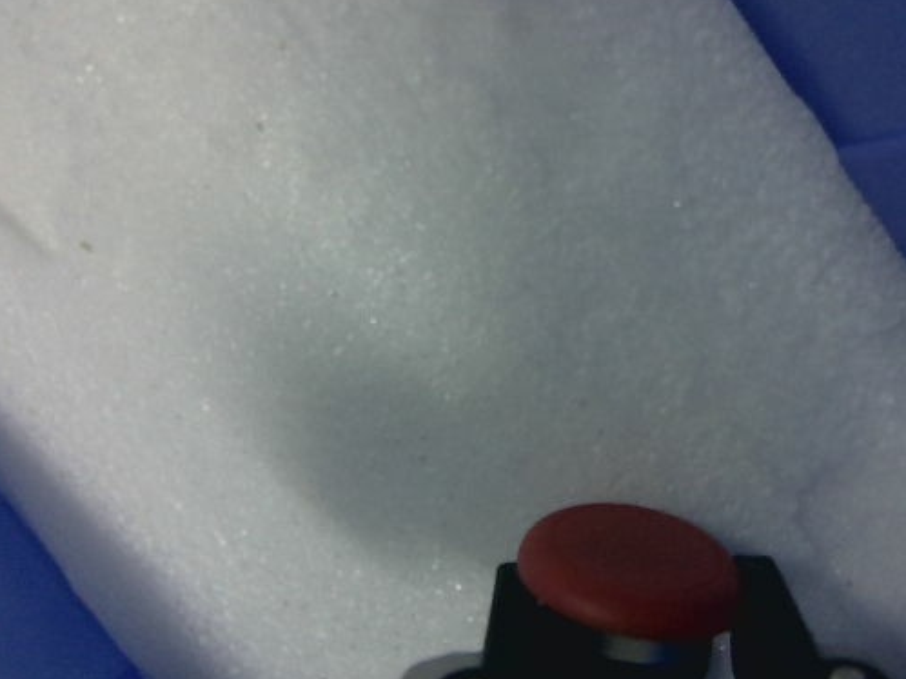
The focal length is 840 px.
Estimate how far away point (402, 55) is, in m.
0.152
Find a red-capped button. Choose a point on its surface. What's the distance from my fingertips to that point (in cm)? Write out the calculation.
Where the fingertips would meet: at (633, 613), depth ≈ 16.0 cm
Red-capped button: at (625, 570), depth ≈ 14.0 cm
Forward = object depth − fingertip depth = 14.0 − 16.0 = -2.0 cm
Right of the fingertips ≈ -0.3 cm
Down from the fingertips ≈ -1.4 cm
Distance = √(forward² + right² + down²) = √((-2.0)² + (-0.3)² + (-1.4)²) = 2.5 cm
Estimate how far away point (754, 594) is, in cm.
14.2
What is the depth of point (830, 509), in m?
0.160
